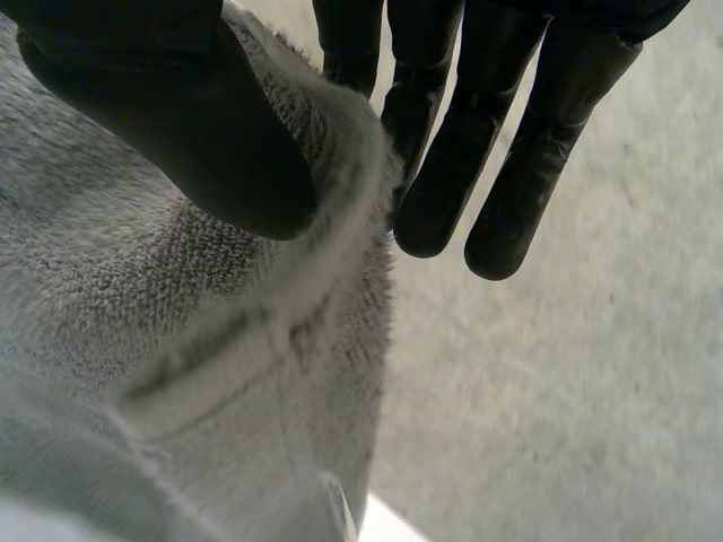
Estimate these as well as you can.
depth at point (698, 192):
23.6 inches.
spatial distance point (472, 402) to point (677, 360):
11.9 inches.
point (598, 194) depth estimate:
25.0 inches.
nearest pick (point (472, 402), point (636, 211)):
Point (636, 211).
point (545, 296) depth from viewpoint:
26.8 inches.
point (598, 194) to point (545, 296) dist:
6.5 inches.
